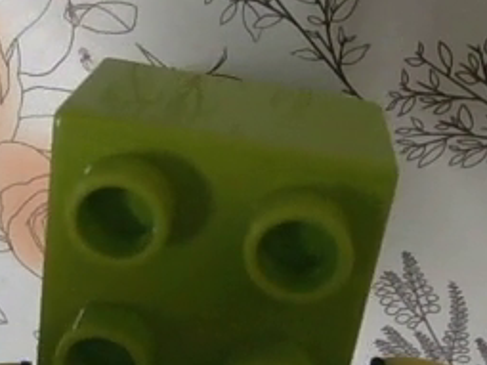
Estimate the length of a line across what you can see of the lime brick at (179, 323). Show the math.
Real size ≈ 3.6 cm
Edges: (40, 313), (356, 336)
Size in pixels = √((356 - 40)² + (336 - 313)²) = 317 px
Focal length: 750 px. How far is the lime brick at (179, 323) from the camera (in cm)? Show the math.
Depth = focal length · real size / size in pixels = 750 · 3.6 / 317 = 8.5 cm
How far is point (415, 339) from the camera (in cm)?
13.9
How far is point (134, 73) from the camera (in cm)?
9.4
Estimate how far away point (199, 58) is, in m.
0.124
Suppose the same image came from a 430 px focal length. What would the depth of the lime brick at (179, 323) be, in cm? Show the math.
Depth = focal length · real size / size in pixels = 430 · 3.6 / 317 = 4.9 cm
